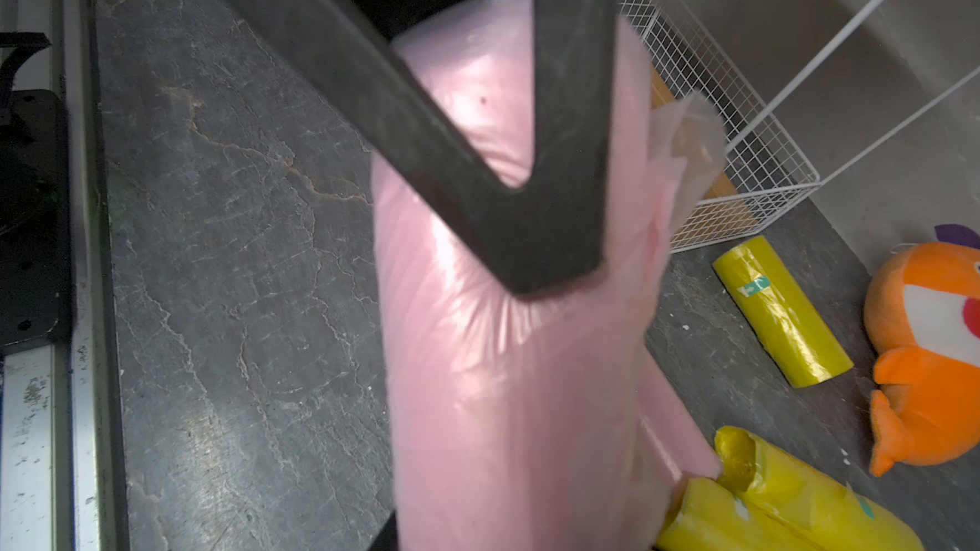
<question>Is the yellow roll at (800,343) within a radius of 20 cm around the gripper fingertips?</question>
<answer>No</answer>
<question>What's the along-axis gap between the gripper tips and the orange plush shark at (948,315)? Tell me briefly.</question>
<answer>Roughly 22.2 cm.</answer>
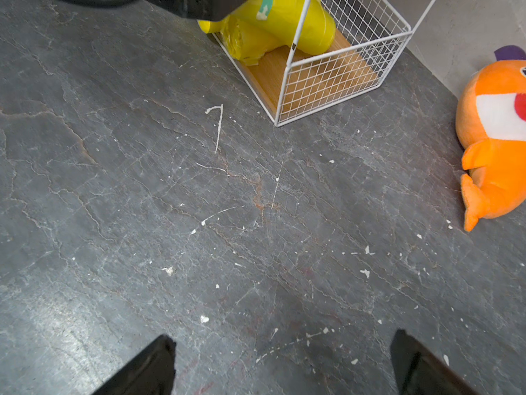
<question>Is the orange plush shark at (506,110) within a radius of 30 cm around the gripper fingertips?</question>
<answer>No</answer>
